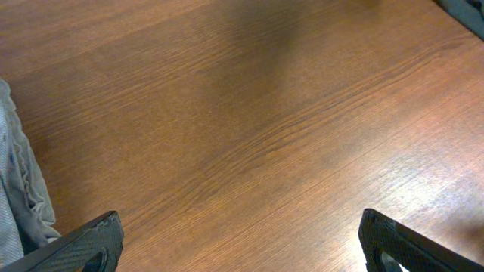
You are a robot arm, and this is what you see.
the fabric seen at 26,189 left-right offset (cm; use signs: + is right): -25
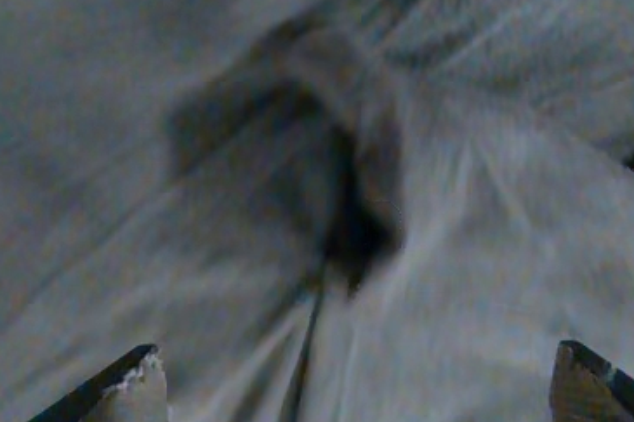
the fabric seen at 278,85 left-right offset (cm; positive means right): -2
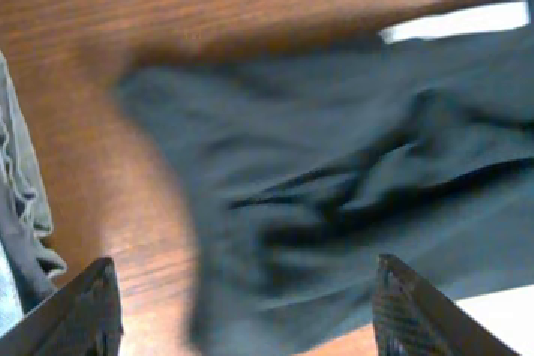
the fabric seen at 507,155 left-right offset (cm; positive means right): 17
